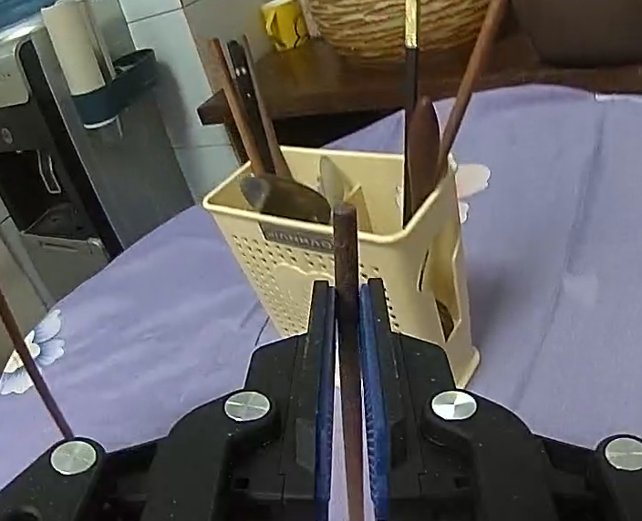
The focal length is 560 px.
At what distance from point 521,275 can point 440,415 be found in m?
0.369

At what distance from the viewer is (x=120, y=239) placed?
107.8cm

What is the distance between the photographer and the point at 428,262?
0.928ft

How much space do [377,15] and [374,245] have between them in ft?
2.087

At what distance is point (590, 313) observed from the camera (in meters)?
0.366

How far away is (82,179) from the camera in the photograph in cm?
98.2

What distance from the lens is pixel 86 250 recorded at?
1.069m

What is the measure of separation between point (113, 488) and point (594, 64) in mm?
779

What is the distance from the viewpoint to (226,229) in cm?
33.5

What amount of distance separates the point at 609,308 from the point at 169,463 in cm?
36.9

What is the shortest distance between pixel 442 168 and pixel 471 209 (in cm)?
24.2

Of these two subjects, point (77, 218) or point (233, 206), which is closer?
point (233, 206)

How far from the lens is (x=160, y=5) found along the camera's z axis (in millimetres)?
961

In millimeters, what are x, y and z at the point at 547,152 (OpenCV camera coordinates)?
(228, -103, 526)

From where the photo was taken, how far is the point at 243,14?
110.1 centimetres

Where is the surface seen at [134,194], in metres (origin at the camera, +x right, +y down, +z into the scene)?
(-0.382, -0.126, 1.103)

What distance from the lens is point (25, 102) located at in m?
0.868

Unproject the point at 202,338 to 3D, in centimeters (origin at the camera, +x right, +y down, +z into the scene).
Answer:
(-10.1, 6.9, 47.4)

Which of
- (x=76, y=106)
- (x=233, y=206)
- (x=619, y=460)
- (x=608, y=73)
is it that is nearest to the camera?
(x=619, y=460)

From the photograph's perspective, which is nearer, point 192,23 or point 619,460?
point 619,460

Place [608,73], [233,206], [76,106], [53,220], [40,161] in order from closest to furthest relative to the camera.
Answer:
[233,206], [608,73], [76,106], [40,161], [53,220]

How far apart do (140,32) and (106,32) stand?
0.242 ft

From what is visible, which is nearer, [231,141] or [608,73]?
[608,73]
